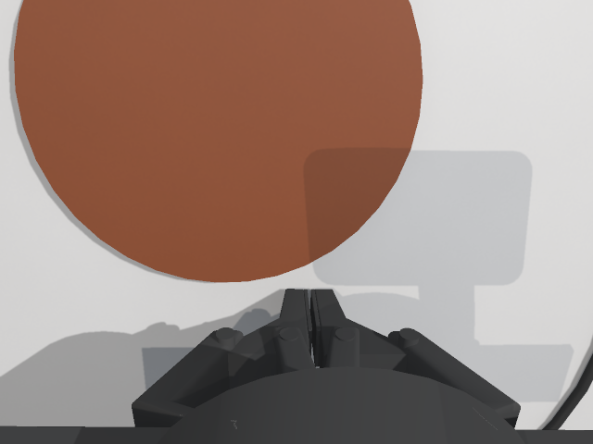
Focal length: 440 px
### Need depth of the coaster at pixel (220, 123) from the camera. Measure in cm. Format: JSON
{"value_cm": 10.8}

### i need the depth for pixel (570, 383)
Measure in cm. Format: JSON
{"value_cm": 15.2}

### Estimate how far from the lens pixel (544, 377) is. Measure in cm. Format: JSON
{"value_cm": 15.0}

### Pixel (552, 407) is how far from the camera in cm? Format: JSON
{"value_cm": 15.5}

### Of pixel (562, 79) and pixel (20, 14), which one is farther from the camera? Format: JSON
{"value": "pixel (562, 79)"}

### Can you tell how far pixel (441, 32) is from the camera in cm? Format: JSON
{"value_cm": 11.0}

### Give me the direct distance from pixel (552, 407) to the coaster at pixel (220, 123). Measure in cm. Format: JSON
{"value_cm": 14.3}

